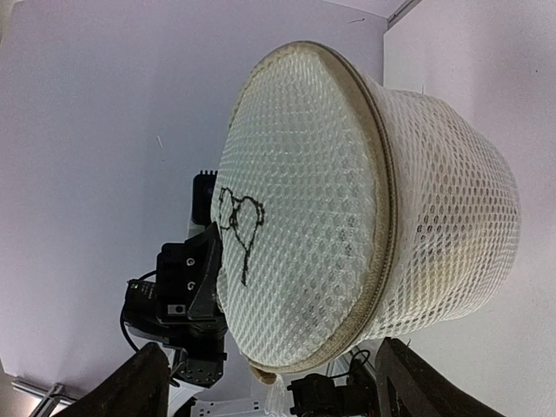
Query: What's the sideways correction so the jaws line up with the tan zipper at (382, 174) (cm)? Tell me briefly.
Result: My estimate is 2.8 centimetres to the right.
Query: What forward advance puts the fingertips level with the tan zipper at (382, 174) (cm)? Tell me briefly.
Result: 0.8 centimetres more.
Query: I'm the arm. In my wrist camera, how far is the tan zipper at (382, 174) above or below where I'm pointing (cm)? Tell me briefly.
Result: You need 6.3 centimetres up.
